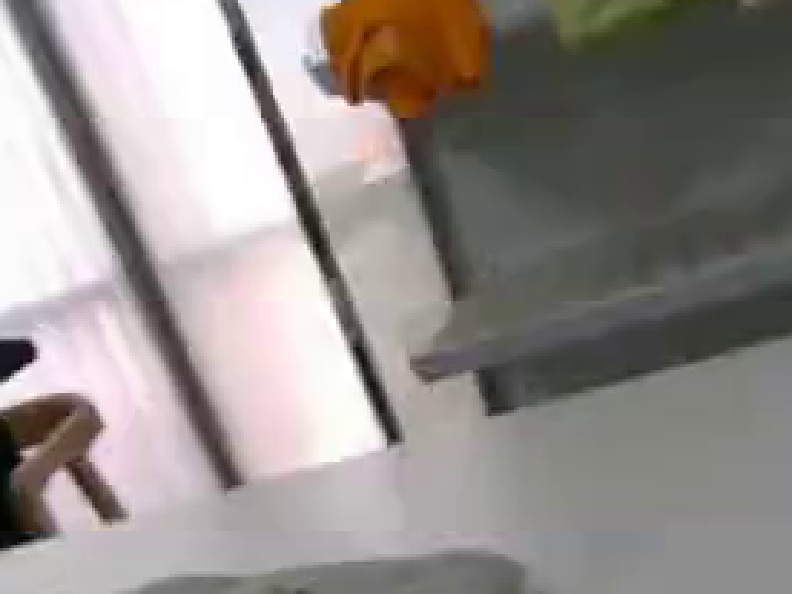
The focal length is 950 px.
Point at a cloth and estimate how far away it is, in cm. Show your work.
Position in the image: (406, 30)
Endpoints: (335, 67), (484, 15)
Span in the image = sqrt((484 - 335)^2 + (67 - 15)^2) = 158 px
Physical span: about 18.5 cm
Distance = focal length * physical span / span in the image = 950 * 18.5 / 158 = 111.2 cm
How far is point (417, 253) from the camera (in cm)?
175.6
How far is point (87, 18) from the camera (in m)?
1.74
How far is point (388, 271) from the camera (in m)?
1.78
